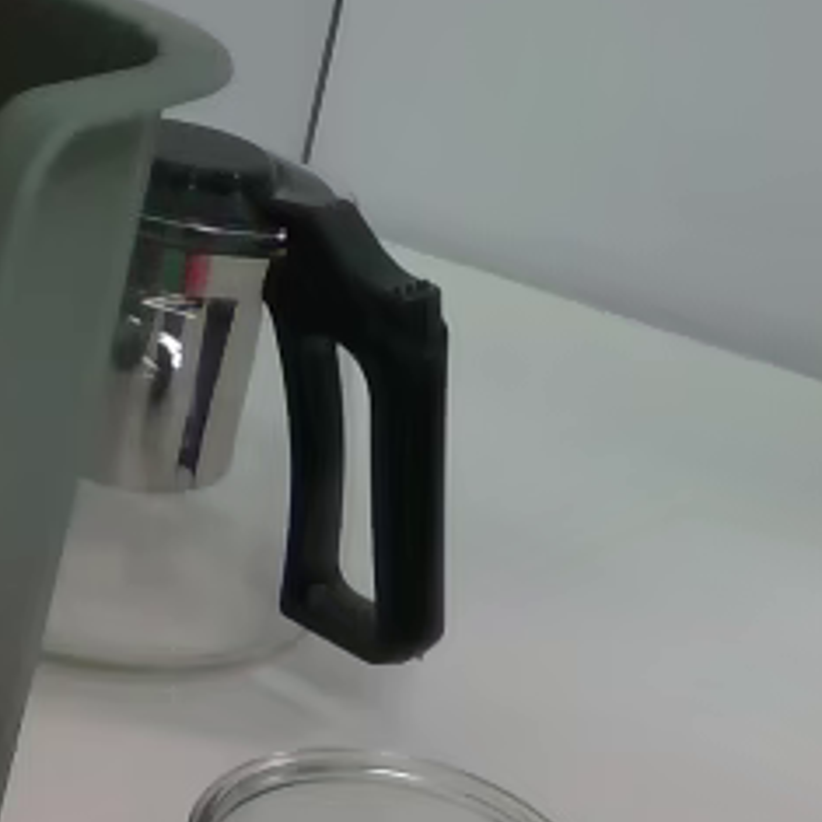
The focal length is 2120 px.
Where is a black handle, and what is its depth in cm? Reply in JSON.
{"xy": [337, 295], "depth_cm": 48.9}
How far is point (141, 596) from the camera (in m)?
0.52
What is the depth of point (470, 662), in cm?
55.7
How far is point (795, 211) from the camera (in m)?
0.87
